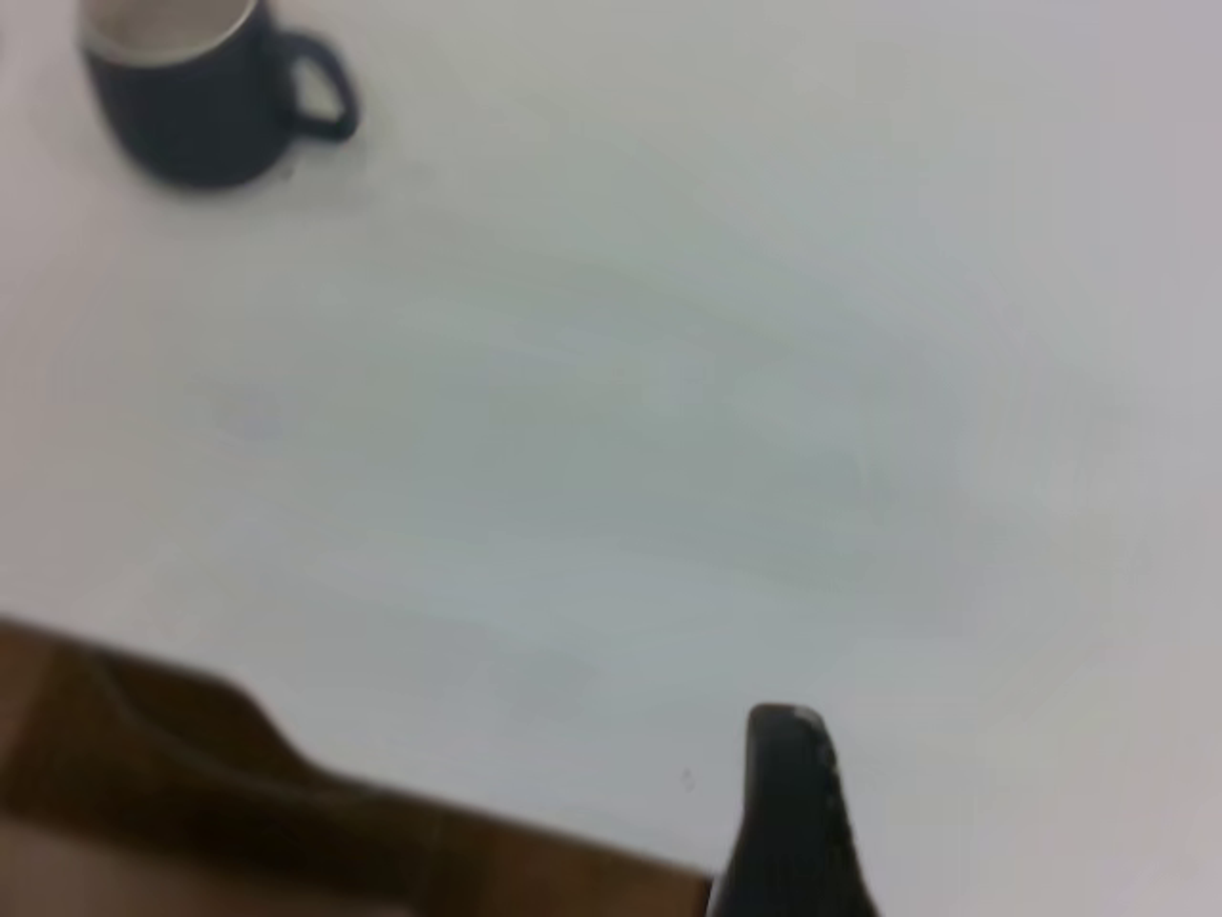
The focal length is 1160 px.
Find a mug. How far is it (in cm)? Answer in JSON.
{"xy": [201, 86], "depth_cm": 51.9}
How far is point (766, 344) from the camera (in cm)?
56.2
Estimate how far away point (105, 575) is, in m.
0.50
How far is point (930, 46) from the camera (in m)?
0.64
